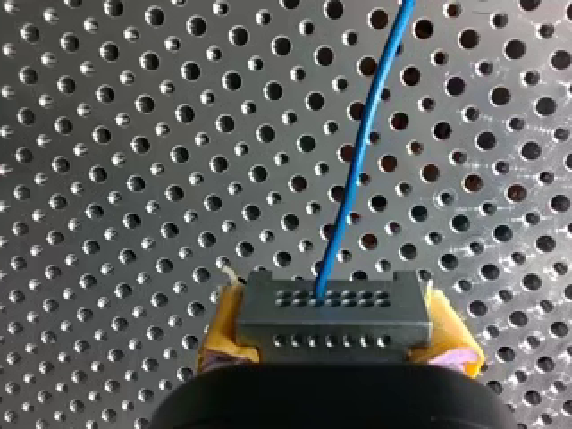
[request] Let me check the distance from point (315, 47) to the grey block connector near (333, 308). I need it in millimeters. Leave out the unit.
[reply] 162
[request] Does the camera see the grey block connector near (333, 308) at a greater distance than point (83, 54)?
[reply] No
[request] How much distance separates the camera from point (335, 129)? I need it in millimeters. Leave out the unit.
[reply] 257
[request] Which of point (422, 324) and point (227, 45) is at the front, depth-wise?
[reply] point (422, 324)
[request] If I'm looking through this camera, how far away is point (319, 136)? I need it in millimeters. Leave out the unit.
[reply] 255
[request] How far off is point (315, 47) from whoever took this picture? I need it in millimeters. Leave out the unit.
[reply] 246
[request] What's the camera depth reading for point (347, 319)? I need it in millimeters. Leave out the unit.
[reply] 111
